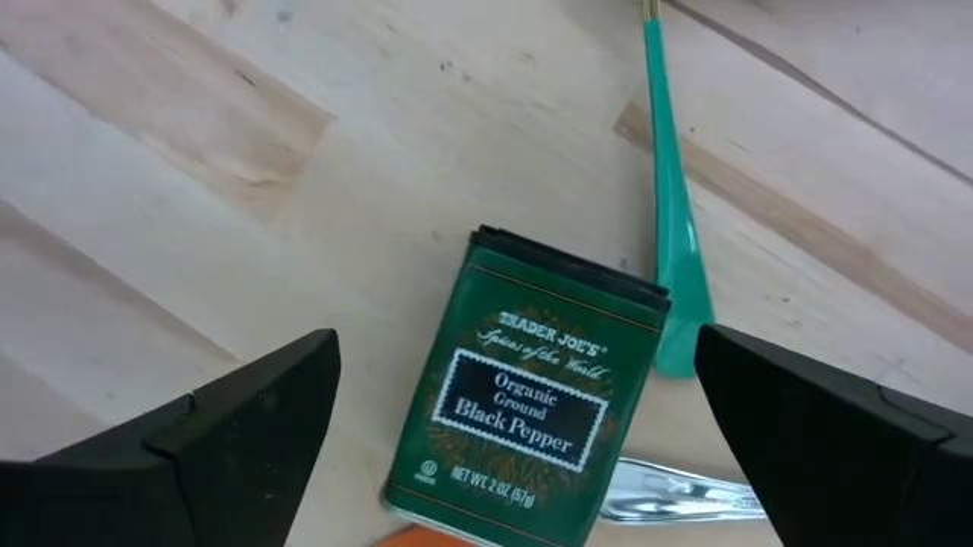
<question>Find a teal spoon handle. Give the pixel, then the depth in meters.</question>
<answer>[668, 228], 0.157m</answer>
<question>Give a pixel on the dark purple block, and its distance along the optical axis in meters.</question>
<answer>can't see any dark purple block</answer>
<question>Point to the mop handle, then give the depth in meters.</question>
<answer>not in the image</answer>
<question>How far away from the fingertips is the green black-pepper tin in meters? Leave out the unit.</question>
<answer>0.027</answer>
